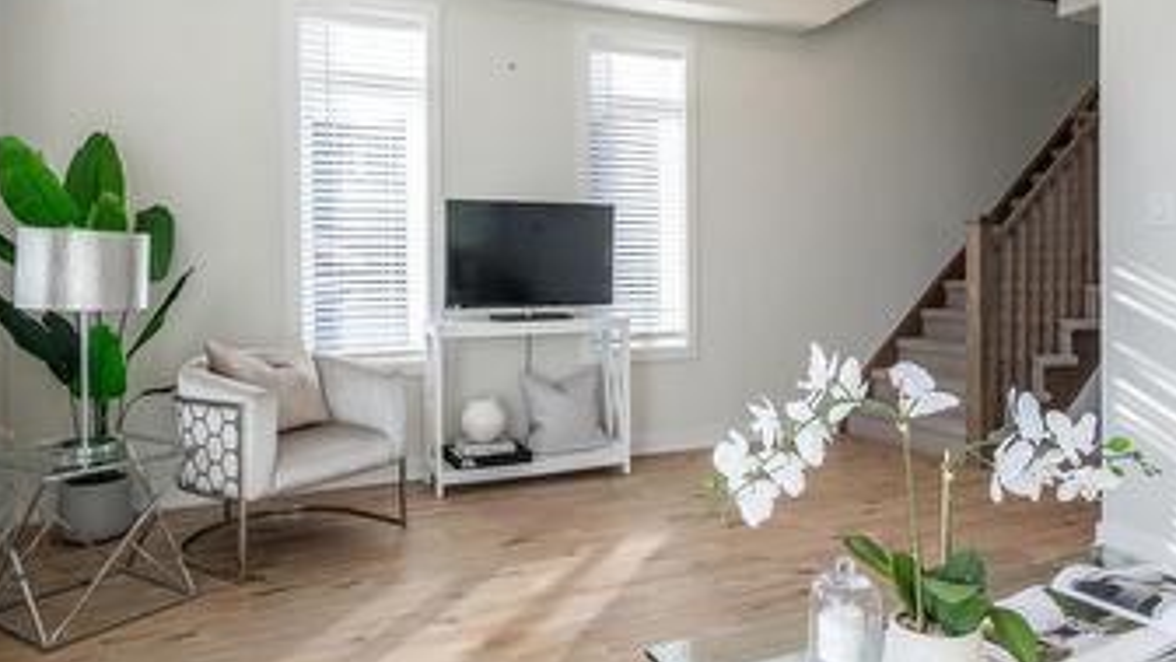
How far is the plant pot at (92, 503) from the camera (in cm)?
329.9
